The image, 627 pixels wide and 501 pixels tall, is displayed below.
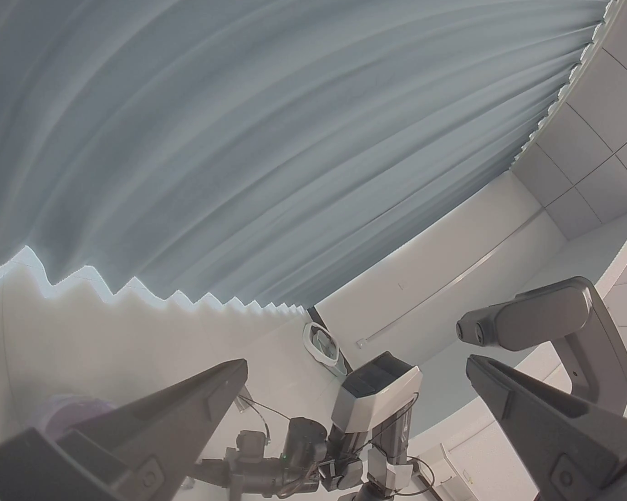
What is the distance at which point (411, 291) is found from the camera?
2163mm

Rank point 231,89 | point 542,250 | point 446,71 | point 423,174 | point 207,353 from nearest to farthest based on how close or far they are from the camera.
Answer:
point 231,89 < point 446,71 < point 207,353 < point 423,174 < point 542,250

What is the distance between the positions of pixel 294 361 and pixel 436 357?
1300 millimetres

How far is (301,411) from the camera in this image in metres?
1.184

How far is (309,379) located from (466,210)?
2.140 metres

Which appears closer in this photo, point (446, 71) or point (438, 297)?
point (446, 71)

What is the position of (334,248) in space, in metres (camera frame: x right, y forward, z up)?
(0.123, 1.405, 0.012)

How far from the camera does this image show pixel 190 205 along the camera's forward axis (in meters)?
0.653

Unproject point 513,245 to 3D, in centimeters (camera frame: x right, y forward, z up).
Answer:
(200.5, 186.9, 3.8)

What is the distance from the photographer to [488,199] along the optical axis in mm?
2020

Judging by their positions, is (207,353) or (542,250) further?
(542,250)

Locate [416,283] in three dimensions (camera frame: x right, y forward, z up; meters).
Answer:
(0.999, 2.161, -0.329)

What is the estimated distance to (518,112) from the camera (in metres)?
0.967

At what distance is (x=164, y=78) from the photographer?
1.167 feet

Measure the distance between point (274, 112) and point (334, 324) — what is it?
2.155 meters

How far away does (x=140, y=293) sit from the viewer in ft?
2.735

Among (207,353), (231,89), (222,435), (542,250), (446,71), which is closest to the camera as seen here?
(231,89)

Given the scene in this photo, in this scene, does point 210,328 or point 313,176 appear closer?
point 313,176

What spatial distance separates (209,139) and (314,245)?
813mm

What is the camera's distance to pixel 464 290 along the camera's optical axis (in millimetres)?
1989

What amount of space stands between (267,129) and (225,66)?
21.2 cm

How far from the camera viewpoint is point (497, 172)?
184.3 cm

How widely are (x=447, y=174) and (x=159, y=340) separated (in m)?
1.702
